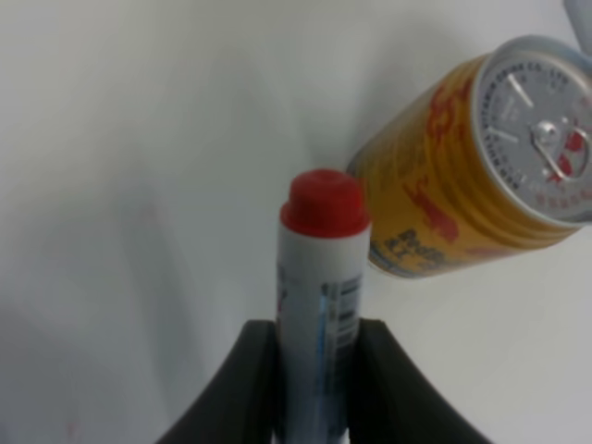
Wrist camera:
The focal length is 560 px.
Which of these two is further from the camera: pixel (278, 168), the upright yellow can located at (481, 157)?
pixel (278, 168)
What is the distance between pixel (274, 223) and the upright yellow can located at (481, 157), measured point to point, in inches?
3.5
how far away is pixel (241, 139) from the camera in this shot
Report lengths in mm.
222
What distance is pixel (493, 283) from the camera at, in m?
0.249
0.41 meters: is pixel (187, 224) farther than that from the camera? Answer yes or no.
no
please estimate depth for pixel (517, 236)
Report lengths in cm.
16.5
